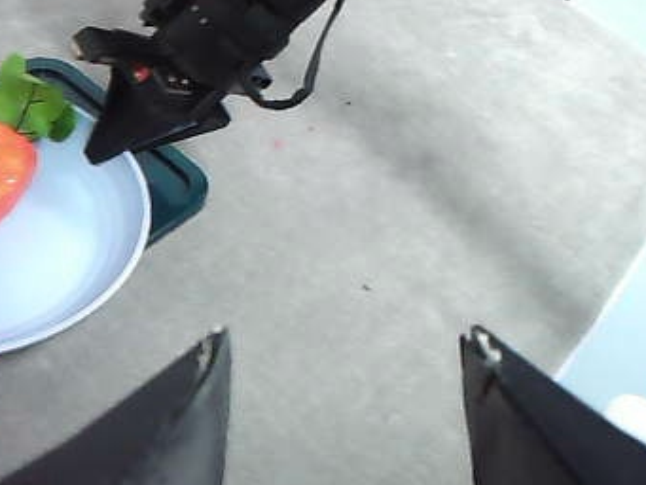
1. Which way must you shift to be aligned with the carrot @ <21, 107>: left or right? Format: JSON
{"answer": "left"}
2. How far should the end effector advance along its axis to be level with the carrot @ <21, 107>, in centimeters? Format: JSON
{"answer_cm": 39.1}
